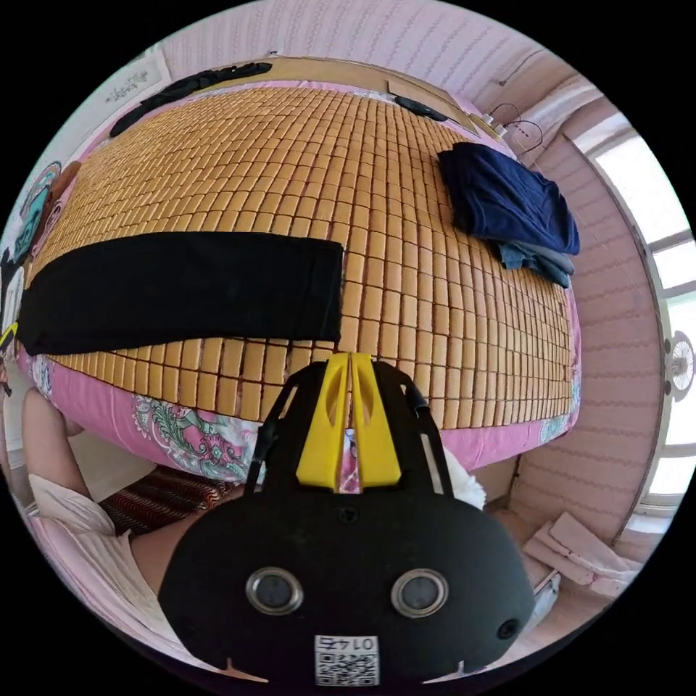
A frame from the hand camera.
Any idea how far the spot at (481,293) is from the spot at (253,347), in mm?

322mm

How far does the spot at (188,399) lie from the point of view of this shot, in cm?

17.7cm

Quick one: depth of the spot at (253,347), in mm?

198mm

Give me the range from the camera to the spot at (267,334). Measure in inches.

7.8in

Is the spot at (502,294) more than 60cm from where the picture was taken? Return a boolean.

false

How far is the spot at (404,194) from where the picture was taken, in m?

0.257m

